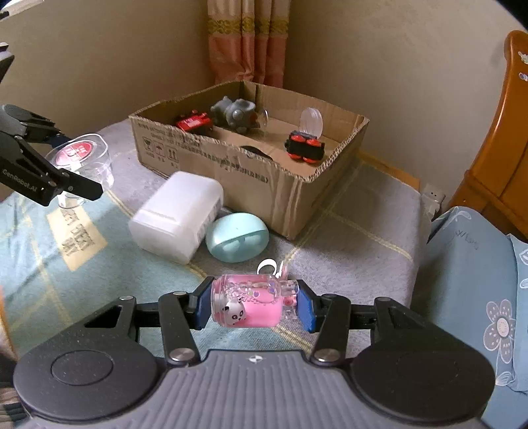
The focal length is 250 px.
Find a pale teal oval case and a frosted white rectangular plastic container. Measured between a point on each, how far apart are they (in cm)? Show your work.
Pale teal oval case: at (237, 239), depth ≈ 21.8 cm
Frosted white rectangular plastic container: at (176, 214), depth ≈ 20.6 cm
Offset across the image ≈ 5.6 cm
Depth offset = 21.8 − 20.6 = 1.2 cm
Total distance = √(offset across the image² + depth offset²) = √(5.6² + 1.2²) = 5.7 cm
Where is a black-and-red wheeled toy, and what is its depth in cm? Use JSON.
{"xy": [305, 148], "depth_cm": 30.0}
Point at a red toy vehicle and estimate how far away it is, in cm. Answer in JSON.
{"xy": [193, 122], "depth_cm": 32.1}
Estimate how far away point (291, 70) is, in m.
0.844
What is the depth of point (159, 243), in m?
0.207
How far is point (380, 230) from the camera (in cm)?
27.0
